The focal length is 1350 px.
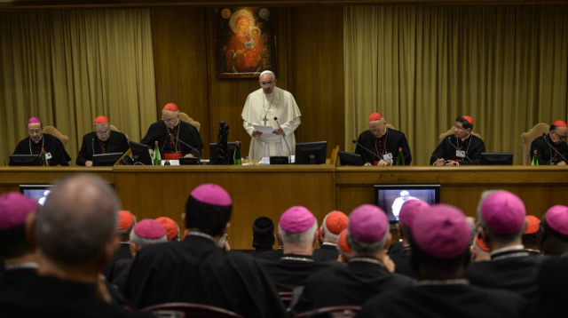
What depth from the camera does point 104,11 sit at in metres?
19.7

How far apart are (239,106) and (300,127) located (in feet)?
3.12

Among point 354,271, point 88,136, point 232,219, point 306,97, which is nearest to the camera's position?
point 354,271

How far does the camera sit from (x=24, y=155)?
13516mm

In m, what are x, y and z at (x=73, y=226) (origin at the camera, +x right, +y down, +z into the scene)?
(-0.55, 0.18, 3.51)

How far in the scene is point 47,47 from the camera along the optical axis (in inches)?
790

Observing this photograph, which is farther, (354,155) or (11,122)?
(11,122)

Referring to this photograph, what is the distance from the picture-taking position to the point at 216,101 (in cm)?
1973

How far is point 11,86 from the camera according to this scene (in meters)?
20.4

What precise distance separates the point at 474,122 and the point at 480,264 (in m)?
13.8

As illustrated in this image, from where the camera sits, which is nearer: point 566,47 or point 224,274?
point 224,274

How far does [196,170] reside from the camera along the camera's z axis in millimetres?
12227

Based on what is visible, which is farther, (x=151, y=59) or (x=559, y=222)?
(x=151, y=59)

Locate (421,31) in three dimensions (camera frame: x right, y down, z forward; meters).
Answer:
(1.95, -1.81, 19.16)

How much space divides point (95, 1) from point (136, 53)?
3.69 meters

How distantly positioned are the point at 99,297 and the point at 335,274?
6.71ft

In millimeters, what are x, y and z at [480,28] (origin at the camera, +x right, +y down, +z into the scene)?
(2788, -1844, 19109)

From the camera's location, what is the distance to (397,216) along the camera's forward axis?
11.7 m

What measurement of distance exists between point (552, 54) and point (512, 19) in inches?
29.8

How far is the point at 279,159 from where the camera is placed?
1314 centimetres

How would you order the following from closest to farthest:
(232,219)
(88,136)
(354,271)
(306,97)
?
(354,271), (232,219), (88,136), (306,97)

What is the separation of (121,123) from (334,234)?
12.2 metres

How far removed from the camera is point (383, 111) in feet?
64.1
